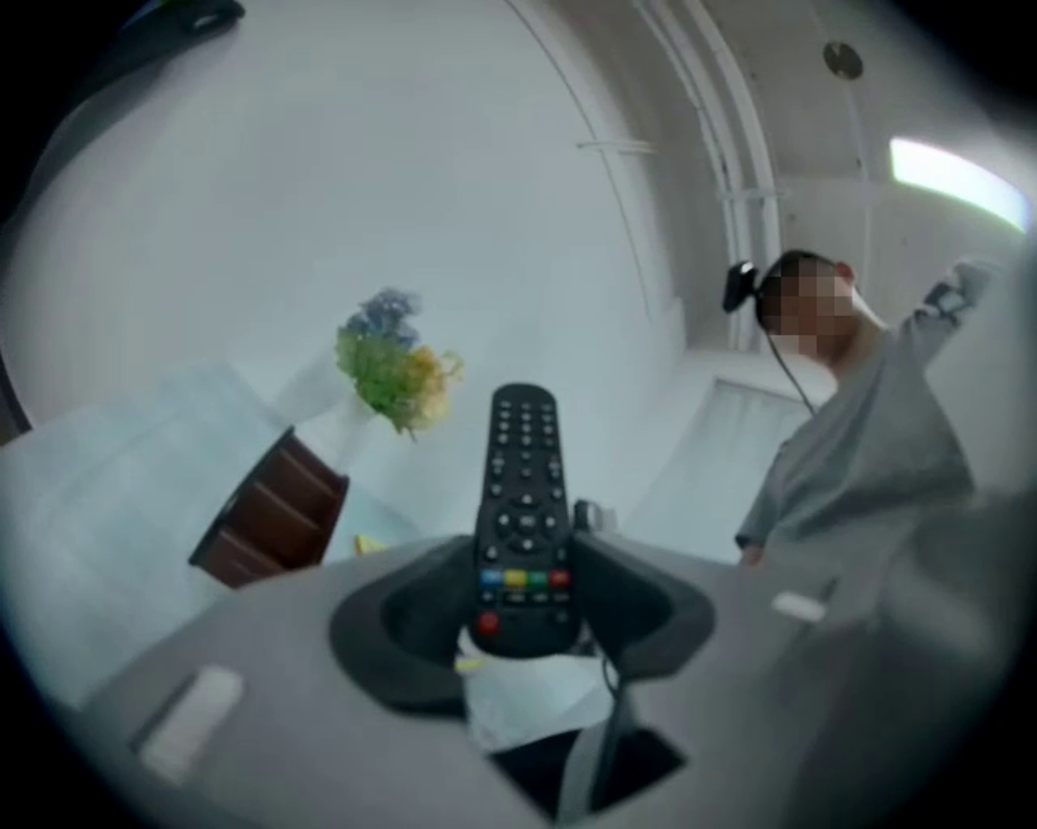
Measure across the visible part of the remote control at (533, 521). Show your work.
Physical size ~ 4.1 cm
Edge pixels: (477, 519), (571, 523)
Apparent size = sqrt((571 - 477)**2 + (523 - 519)**2) = 94 px
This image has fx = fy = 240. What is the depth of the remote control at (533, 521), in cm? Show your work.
Depth = focal length * physical size / apparent size = 240 * 4.1 / 94 = 10.5 cm
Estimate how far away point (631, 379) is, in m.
1.173
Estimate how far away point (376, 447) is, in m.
0.567
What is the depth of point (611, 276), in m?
0.910
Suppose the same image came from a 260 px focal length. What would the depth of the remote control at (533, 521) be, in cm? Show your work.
Depth = focal length * physical size / apparent size = 260 * 4.1 / 94 = 11.3 cm
